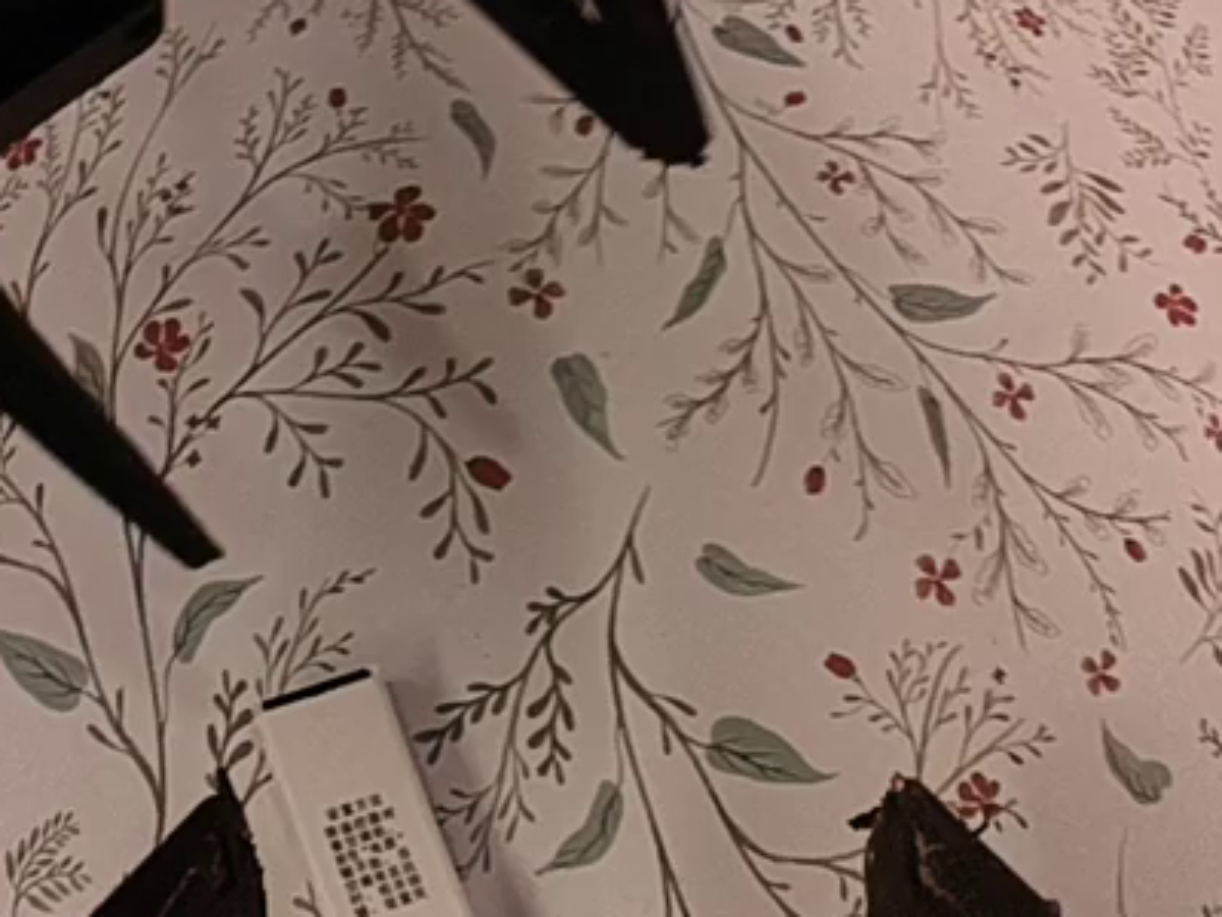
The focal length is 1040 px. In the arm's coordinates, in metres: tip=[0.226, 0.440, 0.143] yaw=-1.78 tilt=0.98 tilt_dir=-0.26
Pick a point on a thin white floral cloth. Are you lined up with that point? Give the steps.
Thin white floral cloth: pixel (1028, 435)
Spot straight below the gripper: (517, 858)
Error right in the picture ≈ 0.144 m
Error up in the picture ≈ 0.105 m
Picture right, in the arm's axes = (cos(yaw), sin(yaw)) = (cos(-1.78), sin(-1.78)) = (-0.208, -0.978)
Picture up, in the arm's axes = (-sin(yaw), cos(yaw)) = (0.978, -0.208)
Move = error right * picture right + error up * picture up = 0.144 * (-0.208, -0.978) + 0.105 * (0.978, -0.208) = (0.073, -0.163) m
Target = tip + move = (0.226, 0.440) + (0.073, -0.163) = (0.299, 0.277) m
Distance to move = sqrt(0.073^2 + (-0.163)^2) = 0.179 m
Lined up (within 0.02 m)? 0.179 >= 0.02, so no
